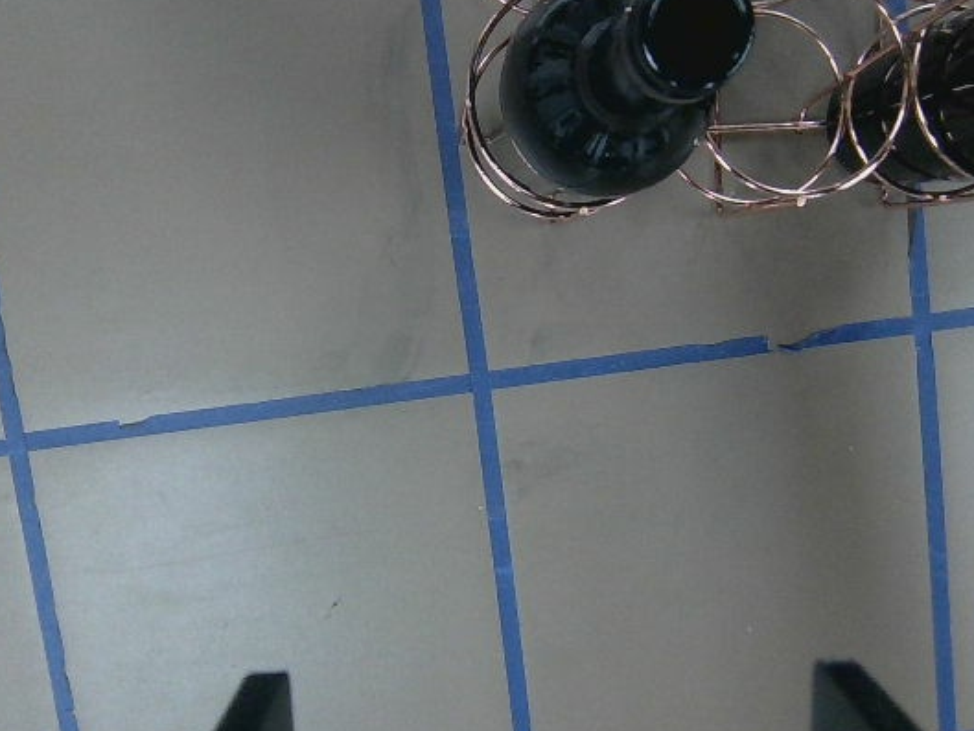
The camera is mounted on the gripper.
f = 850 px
> I need the offset from my fingertips to the near-black wine bottle located at [619, 61] along my own left/right, up/down and forward/back axes.
Right 2.1 cm, then up 12.9 cm, then forward 5.9 cm
